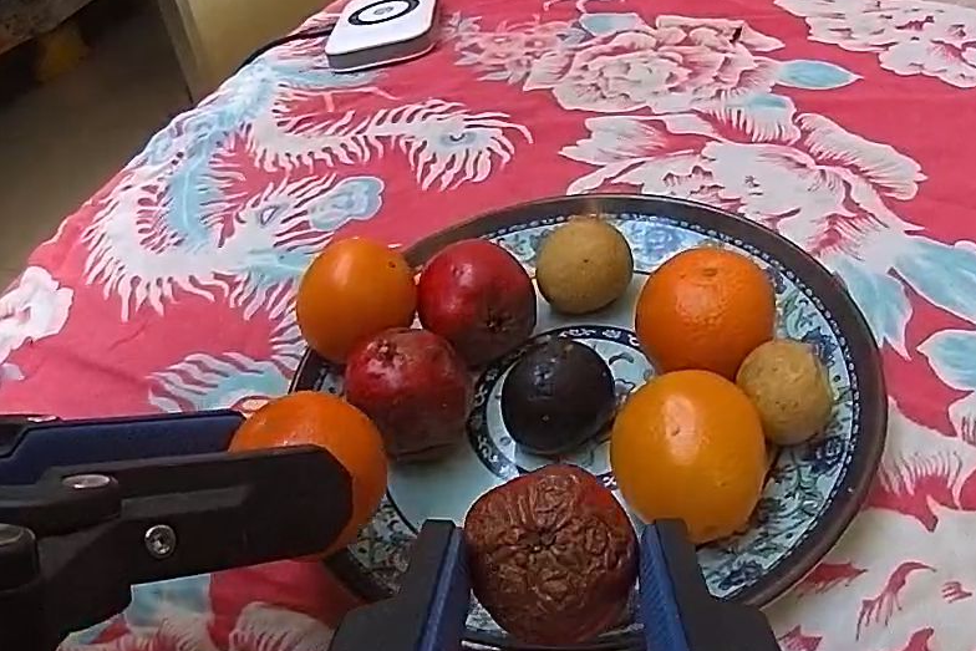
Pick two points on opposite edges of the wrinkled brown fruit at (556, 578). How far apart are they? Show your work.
True span ≈ 3.0 cm
Opposite edges: (538, 469), (567, 645)
Span in pixels = √((567 - 538)² + (645 - 469)²) = 178 px
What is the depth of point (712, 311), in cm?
17.4
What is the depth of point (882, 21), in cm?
36.2
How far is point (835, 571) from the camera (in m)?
0.15
